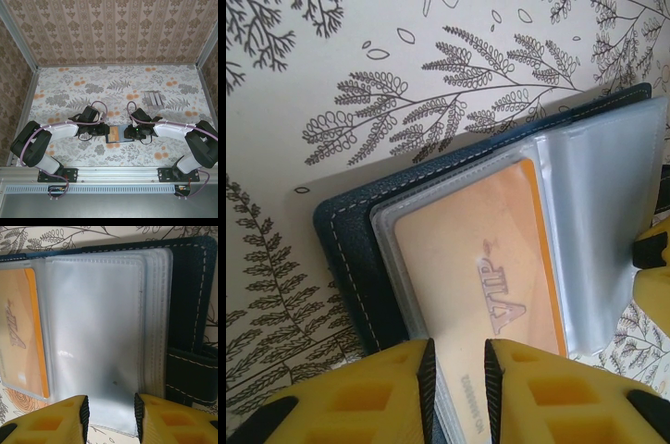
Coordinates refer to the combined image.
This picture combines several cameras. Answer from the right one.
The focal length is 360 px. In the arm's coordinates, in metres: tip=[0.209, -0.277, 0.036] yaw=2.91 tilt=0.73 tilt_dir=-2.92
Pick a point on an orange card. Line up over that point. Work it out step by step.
Orange card: at (471, 251)
Going straight down, the gripper lands at: (434, 336)
Offset right in the image: about 0.013 m
Offset up in the image: about 0.023 m
Image right, in the arm's axes = (cos(yaw), sin(yaw)) = (cos(2.91), sin(2.91)) = (-0.973, 0.230)
Image up, in the arm's axes = (-sin(yaw), cos(yaw)) = (-0.230, -0.973)
Move = offset right * image right + offset up * image up = 0.013 * (-0.973, 0.230) + 0.023 * (-0.230, -0.973) = (-0.018, -0.019) m
New position = tip + move = (0.209, -0.277) + (-0.018, -0.019) = (0.191, -0.296) m
Length of the move = sqrt((-0.018)^2 + (-0.019)^2) = 0.026 m
Lined up before moving (within 0.02 m)? 0.026 >= 0.02, so no
